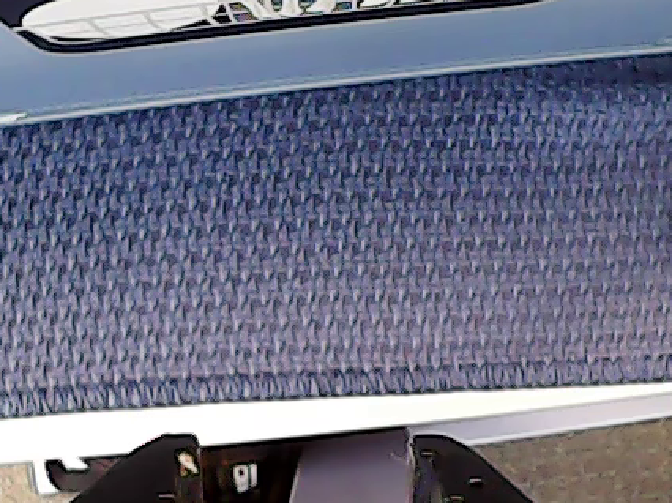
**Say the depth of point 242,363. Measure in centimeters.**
32.5cm

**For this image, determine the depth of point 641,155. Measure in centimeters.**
31.9cm

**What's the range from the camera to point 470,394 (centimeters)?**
33.0cm

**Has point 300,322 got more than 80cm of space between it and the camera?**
no

